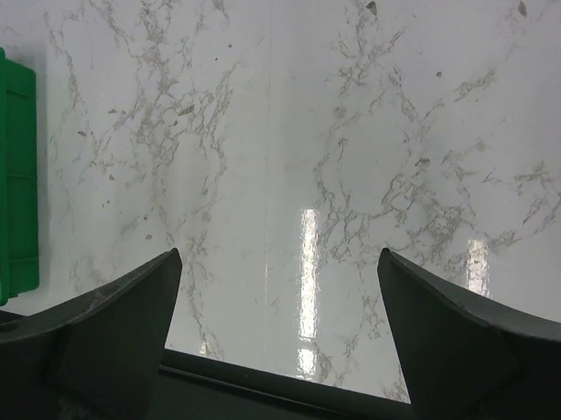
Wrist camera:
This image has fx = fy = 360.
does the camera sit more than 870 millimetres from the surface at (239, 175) no
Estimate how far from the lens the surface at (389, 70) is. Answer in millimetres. That's 346 millimetres.
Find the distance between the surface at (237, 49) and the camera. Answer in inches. Roughly 16.3 inches.
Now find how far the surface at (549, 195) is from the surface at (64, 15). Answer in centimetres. Looks like 66.2 centimetres.
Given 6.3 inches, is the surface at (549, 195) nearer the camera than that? no
